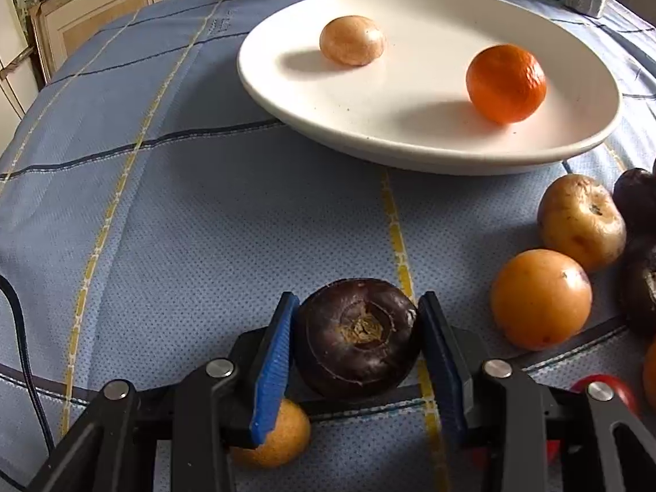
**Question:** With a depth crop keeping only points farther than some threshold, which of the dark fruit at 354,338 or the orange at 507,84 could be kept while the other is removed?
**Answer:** the orange

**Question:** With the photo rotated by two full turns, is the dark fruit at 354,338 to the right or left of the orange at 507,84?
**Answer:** left

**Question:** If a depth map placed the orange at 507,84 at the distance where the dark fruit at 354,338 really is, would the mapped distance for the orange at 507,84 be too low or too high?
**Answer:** too low

